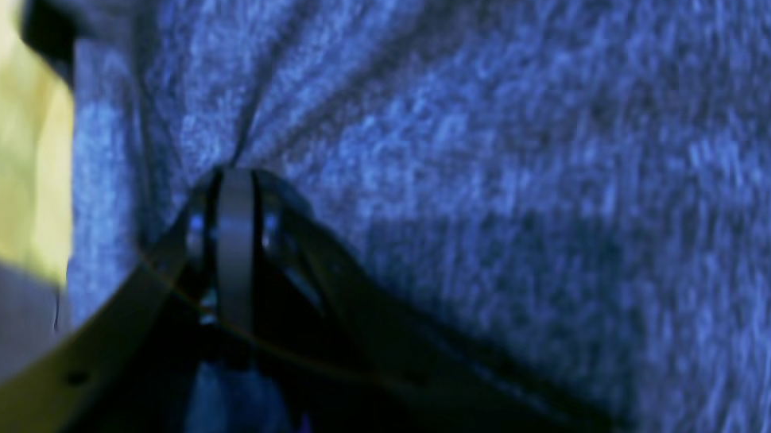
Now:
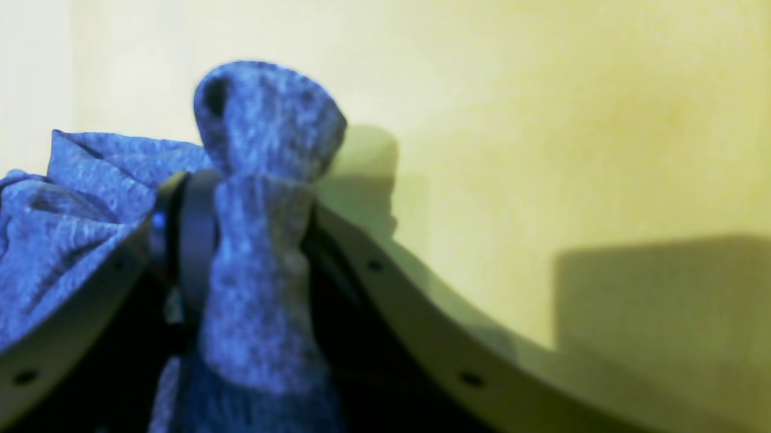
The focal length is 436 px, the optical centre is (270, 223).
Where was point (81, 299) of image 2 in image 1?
on the gripper
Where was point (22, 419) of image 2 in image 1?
on the gripper
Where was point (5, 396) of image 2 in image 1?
on the gripper
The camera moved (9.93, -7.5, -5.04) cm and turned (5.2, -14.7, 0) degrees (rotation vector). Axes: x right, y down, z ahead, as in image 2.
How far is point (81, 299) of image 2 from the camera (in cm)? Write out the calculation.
In image 1: it moves with the camera, so can't triangulate
Depth ≈ 7.8 cm
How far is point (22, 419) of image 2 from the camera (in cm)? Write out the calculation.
In image 1: it moves with the camera, so can't triangulate
Depth ≈ 5.2 cm
